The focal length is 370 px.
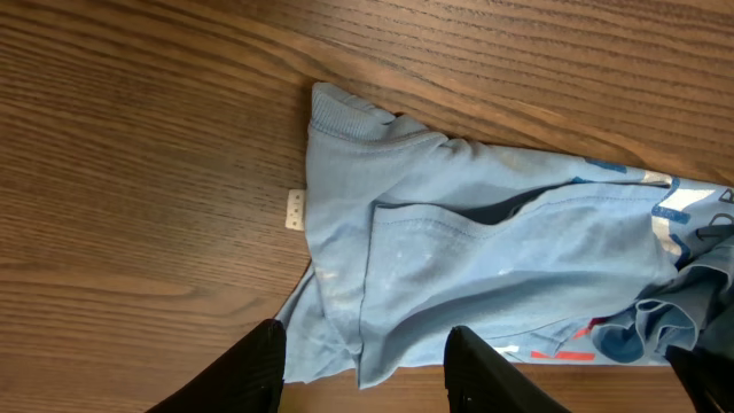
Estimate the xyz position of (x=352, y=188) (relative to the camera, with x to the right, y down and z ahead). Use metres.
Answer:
(-0.009, -0.011, 0.211)

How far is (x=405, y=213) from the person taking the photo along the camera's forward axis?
216mm

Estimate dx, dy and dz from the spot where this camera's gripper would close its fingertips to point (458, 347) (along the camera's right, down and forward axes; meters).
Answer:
(0.021, -0.002, -0.012)

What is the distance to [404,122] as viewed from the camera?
0.643 ft

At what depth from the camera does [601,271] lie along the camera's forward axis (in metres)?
0.242

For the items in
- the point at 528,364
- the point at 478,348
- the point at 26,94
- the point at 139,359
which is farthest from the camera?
the point at 528,364

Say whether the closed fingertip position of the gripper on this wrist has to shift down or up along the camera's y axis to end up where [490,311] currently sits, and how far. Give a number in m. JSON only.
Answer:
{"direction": "down", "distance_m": 0.035}

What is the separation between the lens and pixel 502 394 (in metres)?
0.060

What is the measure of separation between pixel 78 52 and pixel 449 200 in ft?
0.647

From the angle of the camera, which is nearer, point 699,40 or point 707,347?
point 699,40

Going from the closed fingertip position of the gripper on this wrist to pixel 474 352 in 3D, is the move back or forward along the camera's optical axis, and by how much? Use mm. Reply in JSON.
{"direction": "back", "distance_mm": 21}

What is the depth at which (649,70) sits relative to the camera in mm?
199

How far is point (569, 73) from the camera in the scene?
195mm

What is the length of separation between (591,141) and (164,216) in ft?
0.815

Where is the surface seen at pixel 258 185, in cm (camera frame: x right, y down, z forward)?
(-6.0, -1.2, 20.5)

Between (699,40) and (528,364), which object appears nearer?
(699,40)

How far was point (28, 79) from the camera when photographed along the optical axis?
0.167m

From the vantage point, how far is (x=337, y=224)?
211mm

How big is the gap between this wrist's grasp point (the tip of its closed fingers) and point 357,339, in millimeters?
173

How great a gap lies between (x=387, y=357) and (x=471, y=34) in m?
0.206

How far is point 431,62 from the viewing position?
184mm

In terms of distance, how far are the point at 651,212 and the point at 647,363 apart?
13.2cm

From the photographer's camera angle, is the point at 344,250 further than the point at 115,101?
Yes

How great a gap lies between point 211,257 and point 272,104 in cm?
10.2

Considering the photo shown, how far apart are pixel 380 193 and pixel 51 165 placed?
170 mm

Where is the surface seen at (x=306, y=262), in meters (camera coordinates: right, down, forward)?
(-0.038, 0.034, 0.234)

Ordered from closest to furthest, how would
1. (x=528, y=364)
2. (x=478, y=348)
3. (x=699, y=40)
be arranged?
(x=478, y=348) < (x=699, y=40) < (x=528, y=364)
